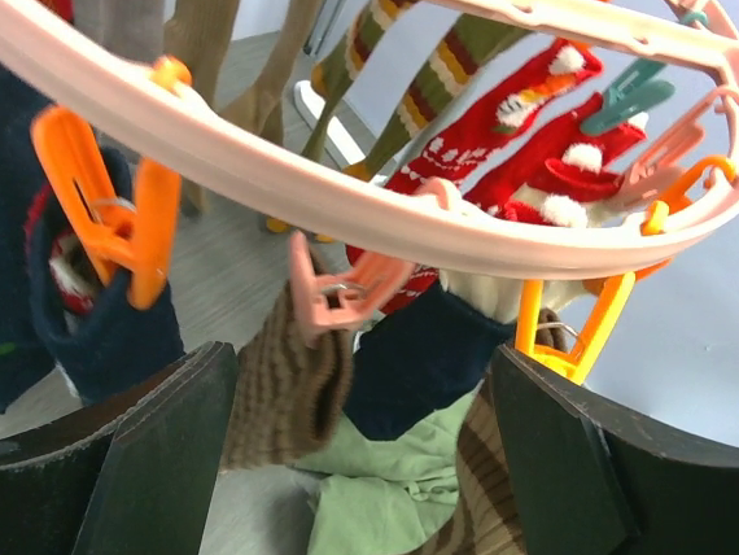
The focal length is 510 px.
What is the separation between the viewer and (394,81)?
2.328 ft

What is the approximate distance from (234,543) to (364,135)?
510mm

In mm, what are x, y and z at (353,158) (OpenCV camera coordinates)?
(-21, -151, 652)

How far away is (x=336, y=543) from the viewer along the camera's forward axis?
0.385 m

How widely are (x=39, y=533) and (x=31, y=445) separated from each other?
0.66 inches

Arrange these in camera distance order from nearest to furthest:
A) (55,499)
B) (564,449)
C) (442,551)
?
(55,499), (564,449), (442,551)

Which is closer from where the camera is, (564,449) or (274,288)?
(564,449)

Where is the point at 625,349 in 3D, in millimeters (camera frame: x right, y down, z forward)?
(335, 94, 656)

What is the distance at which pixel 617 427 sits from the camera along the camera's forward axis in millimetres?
84

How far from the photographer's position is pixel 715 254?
0.538m

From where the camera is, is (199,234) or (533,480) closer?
(533,480)

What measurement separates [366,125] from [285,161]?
64.9cm

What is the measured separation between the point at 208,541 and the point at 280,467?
0.083 meters

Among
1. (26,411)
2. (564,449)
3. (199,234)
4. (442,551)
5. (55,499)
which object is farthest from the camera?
(199,234)

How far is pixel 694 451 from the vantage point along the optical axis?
6.8cm

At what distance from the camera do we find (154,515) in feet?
0.302

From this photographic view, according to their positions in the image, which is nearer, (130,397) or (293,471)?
(130,397)

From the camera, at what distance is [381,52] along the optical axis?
0.703 metres

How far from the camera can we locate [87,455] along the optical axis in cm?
7.1

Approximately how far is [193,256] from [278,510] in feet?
0.834

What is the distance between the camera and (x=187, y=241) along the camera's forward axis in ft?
1.686

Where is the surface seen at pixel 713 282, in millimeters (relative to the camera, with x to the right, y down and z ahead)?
(378, 5, 550)

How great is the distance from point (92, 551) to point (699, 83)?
585mm
